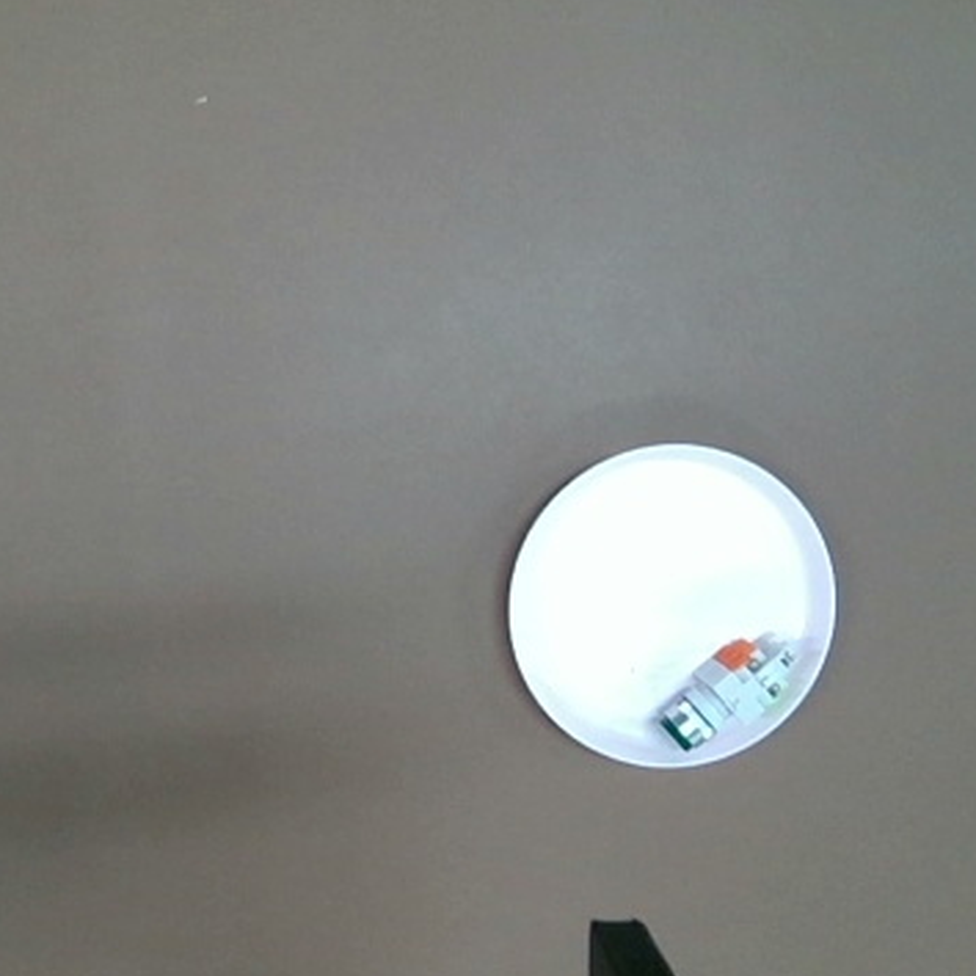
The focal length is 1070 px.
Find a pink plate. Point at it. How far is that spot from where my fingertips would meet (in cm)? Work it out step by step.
Where the fingertips would meet: at (276, 944), depth ≈ 16.4 cm
Pink plate: at (674, 610), depth ≈ 61.6 cm
Forward = object depth - fingertip depth = 61.6 - 16.4 = 45.2 cm
Right of the fingertips ≈ 20.0 cm
Down from the fingertips ≈ -2.8 cm
Distance = sqrt(forward^2 + right^2 + down^2) = sqrt(45.2^2 + 20.0^2 + (-2.8)^2) = 49.5 cm
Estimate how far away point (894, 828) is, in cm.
63.2
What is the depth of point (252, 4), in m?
0.59
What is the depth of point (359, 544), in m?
0.62
